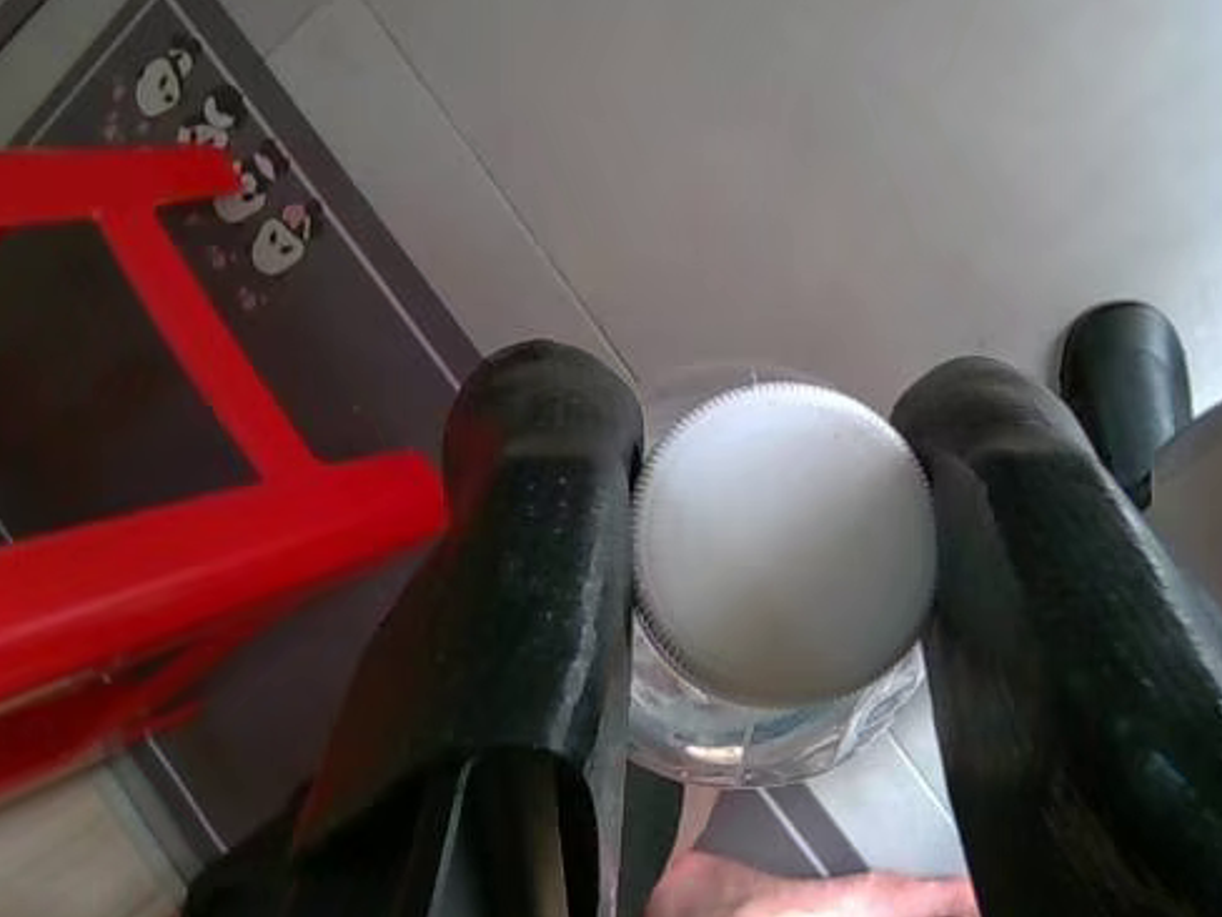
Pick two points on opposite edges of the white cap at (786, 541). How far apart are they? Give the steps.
Real size ≈ 2.6 cm
Opposite edges: (786, 384), (786, 702)
Size in the image = 702 - 384 = 318 px
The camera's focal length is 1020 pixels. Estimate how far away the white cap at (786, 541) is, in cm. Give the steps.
Distance = focal length · real size / size in the image = 1020 · 2.6 / 318 = 8.3 cm
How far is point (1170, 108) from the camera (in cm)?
58.4
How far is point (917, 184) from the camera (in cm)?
62.6
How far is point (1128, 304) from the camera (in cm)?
59.7
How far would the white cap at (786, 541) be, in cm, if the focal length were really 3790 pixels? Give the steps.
Distance = focal length · real size / size in the image = 3790 · 2.6 / 318 = 31.0 cm
